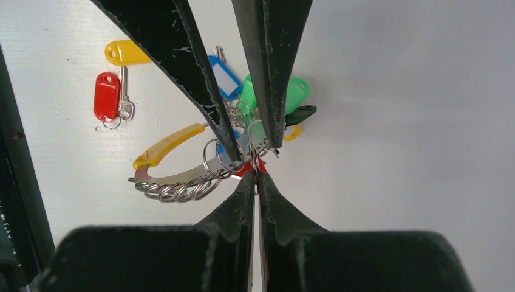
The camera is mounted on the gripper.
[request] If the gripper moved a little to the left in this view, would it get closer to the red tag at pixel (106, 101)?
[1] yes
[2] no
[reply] 1
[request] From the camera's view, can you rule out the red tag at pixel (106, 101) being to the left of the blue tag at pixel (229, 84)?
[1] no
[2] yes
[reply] 1
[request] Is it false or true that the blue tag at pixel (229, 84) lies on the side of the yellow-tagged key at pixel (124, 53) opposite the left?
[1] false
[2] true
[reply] 2
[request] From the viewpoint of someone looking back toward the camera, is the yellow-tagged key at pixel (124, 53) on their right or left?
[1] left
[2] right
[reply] 2
